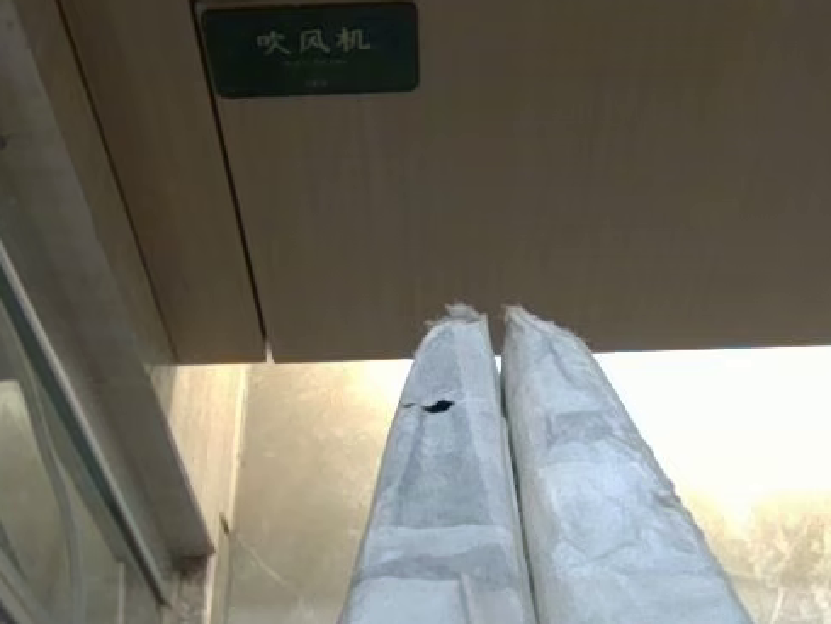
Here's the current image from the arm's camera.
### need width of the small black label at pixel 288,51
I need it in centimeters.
4.3 cm.

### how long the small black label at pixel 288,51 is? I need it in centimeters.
9.8 cm.

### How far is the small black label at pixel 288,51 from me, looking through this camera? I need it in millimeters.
513 mm.

